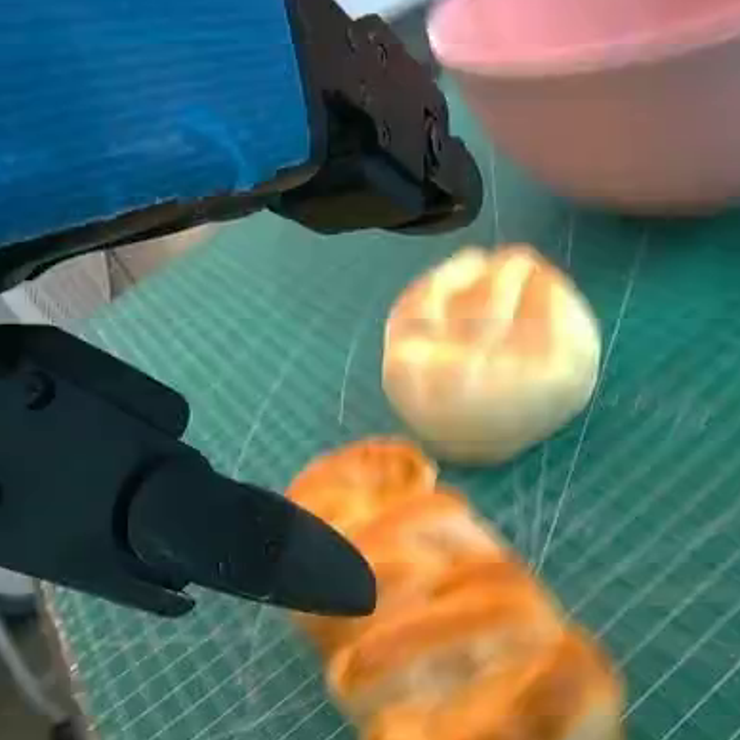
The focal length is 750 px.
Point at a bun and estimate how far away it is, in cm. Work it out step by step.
Location: (493, 351)
Endpoints: (396, 415), (580, 292)
Span in the image = √((580 − 396)² + (415 − 292)²) = 221 px
Physical span ≈ 7.6 cm
Distance from the camera = focal length × physical span / span in the image = 750 × 7.6 / 221 = 25.8 cm
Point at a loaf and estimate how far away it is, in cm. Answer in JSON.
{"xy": [454, 668], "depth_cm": 16.5}
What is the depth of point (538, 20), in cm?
35.9
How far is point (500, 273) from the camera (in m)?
0.262
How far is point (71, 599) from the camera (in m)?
0.287
